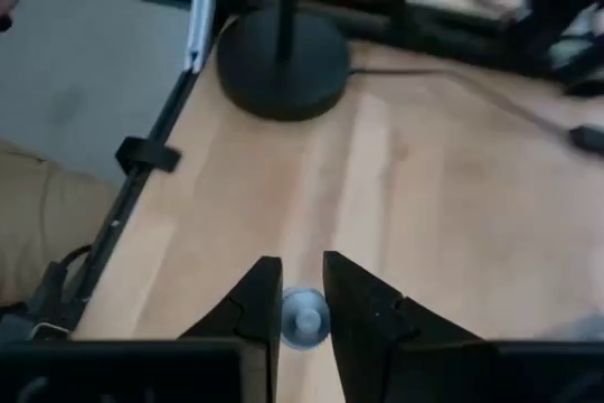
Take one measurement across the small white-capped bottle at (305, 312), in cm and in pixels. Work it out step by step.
True size: about 1.6 cm
Edge pixels: (305, 288), (305, 349)
Apparent size = 349 - 288 = 61 px
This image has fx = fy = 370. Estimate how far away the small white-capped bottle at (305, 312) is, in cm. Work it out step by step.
Distance = focal length * true size / apparent size = 370 * 1.6 / 61 = 9.7 cm
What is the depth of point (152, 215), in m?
0.326
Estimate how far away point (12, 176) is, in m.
0.579
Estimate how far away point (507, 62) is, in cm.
41.4
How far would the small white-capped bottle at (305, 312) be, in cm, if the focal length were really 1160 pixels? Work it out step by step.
Distance = focal length * true size / apparent size = 1160 * 1.6 / 61 = 30.4 cm
